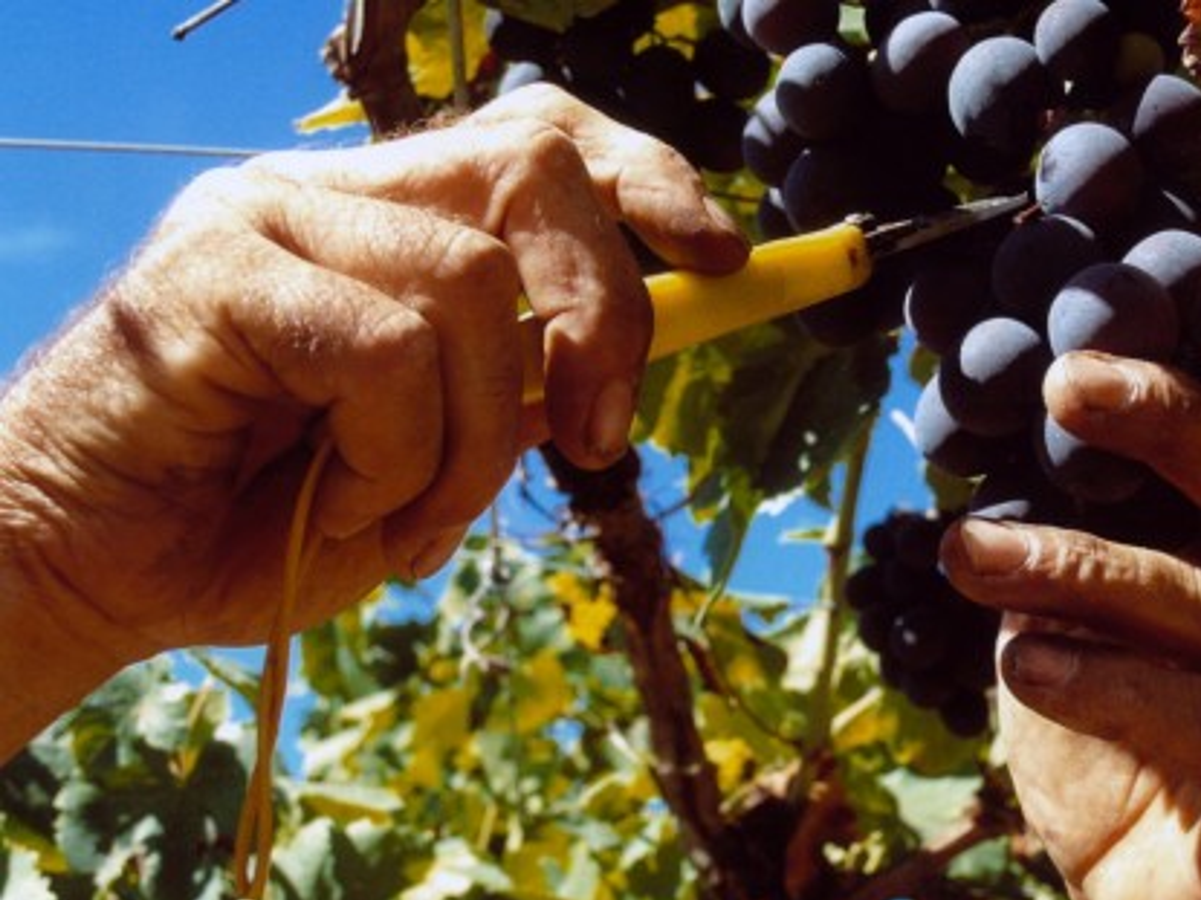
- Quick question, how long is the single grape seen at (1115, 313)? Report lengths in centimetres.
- 2.3 centimeters
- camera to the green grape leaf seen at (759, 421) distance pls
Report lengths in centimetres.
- 77.8 centimeters
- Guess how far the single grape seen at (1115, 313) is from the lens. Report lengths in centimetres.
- 56.6 centimeters
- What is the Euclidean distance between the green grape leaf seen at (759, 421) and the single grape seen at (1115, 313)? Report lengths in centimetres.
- 22.2 centimeters
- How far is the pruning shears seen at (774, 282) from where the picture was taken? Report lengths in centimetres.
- 56.8 centimeters
